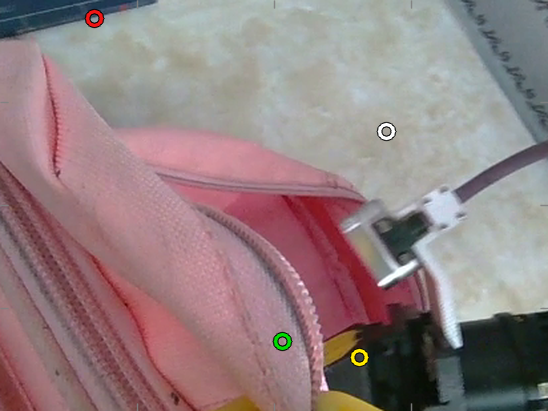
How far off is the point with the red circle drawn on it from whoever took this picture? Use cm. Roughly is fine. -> 47
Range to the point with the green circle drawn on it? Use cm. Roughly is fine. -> 8
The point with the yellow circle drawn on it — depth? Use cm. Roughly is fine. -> 25
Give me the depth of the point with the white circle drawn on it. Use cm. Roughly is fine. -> 55
